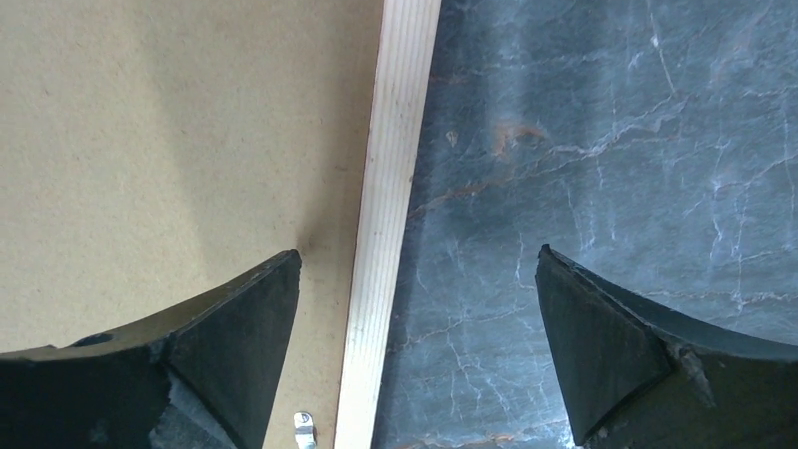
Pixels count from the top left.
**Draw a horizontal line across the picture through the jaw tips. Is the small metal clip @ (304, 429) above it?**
No

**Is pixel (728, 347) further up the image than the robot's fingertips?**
No

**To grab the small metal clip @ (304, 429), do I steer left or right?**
Left

